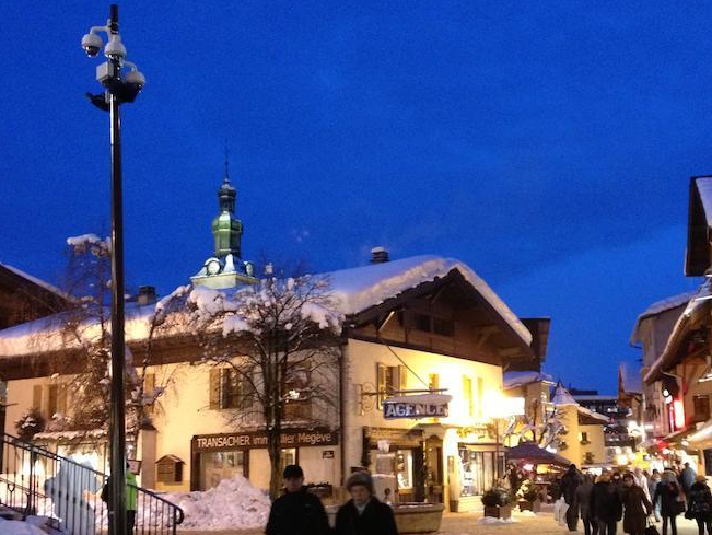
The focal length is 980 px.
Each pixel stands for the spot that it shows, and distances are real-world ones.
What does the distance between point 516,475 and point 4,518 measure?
2915 cm

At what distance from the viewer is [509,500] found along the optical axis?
32.1 m

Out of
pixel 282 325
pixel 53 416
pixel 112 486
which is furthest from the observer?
pixel 53 416

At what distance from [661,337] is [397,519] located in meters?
35.1

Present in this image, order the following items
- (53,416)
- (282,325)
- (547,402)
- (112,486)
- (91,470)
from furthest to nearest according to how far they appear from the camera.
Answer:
(547,402), (53,416), (282,325), (91,470), (112,486)

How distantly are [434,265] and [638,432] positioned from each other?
38.7 metres

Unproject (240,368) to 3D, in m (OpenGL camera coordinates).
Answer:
(-3.90, -3.41, -33.07)

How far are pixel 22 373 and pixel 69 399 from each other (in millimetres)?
4136

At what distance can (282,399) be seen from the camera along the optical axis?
31598 millimetres

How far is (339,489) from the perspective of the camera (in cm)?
3218

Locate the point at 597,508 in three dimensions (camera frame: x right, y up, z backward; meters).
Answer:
(4.82, -4.80, -19.06)

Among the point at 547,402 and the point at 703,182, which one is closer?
the point at 703,182

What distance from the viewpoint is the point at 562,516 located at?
29.6 m

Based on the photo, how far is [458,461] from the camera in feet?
124

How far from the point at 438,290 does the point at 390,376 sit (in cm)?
482

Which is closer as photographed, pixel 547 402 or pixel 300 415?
pixel 300 415

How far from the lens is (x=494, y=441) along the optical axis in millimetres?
40922

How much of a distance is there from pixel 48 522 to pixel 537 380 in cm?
4413

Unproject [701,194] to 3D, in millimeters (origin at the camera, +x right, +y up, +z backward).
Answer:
(12741, 2706, -35511)

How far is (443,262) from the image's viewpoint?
38.0 meters

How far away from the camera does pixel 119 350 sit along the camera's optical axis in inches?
486

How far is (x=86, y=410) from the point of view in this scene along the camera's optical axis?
34060 millimetres

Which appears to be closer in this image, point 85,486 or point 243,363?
point 85,486
